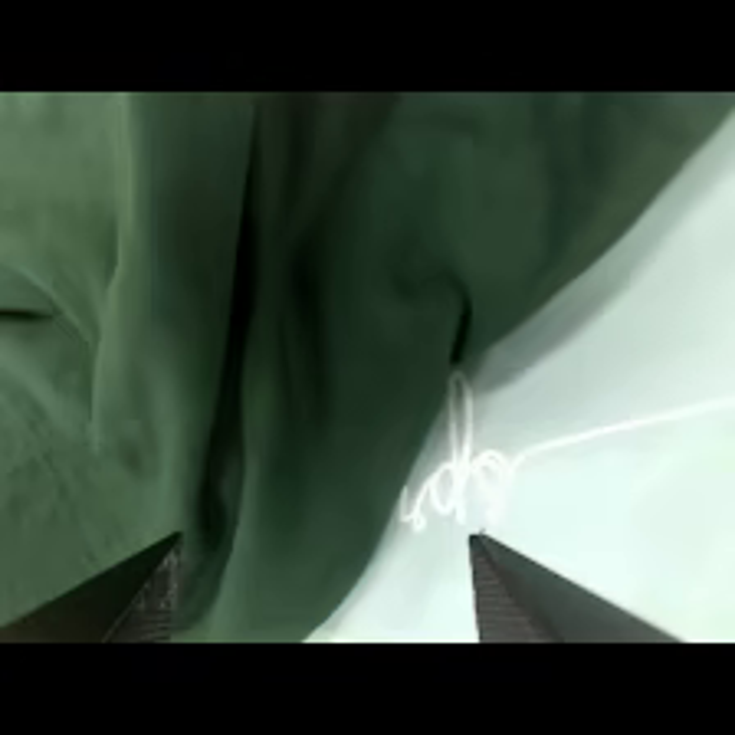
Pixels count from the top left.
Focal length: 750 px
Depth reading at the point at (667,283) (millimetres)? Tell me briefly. Depth: 177 mm.
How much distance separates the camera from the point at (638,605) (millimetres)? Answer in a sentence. That's 206 mm.
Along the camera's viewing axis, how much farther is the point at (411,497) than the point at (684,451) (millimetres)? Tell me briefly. Approximately 57 mm.
